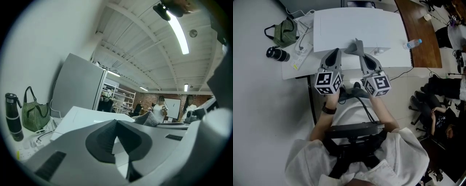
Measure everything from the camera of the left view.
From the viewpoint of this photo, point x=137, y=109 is 339 cm away.
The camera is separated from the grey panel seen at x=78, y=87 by 61 cm.
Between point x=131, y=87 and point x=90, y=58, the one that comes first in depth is point x=90, y=58.
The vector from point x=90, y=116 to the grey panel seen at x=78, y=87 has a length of 49 cm.
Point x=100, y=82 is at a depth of 78 cm.
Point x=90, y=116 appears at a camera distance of 29 cm.
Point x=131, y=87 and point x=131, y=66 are 280 cm apart.
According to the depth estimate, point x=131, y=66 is 268 cm from the camera.
